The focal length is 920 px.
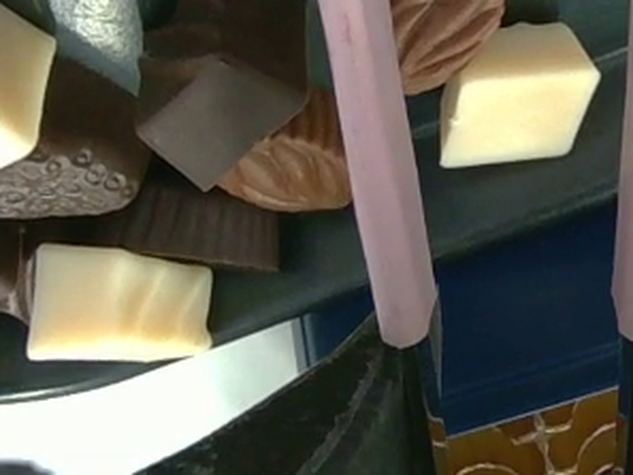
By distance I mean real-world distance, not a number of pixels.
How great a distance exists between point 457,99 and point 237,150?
4.1 centimetres

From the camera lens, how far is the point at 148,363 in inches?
8.51

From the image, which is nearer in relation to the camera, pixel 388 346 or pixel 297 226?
pixel 388 346

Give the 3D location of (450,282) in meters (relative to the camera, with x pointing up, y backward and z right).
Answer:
(-0.010, -0.200, 0.029)

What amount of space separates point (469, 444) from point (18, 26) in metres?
0.172

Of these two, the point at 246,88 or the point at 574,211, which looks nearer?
the point at 246,88

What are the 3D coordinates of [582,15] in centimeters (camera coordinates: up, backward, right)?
(4.3, -17.3, 5.2)

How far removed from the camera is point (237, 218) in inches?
7.61

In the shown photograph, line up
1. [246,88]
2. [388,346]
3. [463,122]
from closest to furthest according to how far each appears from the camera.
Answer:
[388,346] → [246,88] → [463,122]

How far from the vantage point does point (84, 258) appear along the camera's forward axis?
0.597 ft

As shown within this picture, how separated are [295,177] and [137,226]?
0.031 meters

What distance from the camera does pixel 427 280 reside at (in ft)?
0.371

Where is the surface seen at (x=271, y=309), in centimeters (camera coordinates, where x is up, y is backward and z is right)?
(-1.5, -20.7, -0.8)

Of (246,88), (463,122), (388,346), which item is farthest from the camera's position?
(463,122)

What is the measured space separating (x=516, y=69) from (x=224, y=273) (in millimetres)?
81

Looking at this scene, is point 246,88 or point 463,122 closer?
point 246,88

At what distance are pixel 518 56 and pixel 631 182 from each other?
6.9 cm

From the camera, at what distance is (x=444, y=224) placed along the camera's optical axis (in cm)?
19.6

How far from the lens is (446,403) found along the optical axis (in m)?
0.189

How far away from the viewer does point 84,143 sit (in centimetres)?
16.9

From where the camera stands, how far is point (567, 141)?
17.9 cm

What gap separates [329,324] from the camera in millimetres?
209
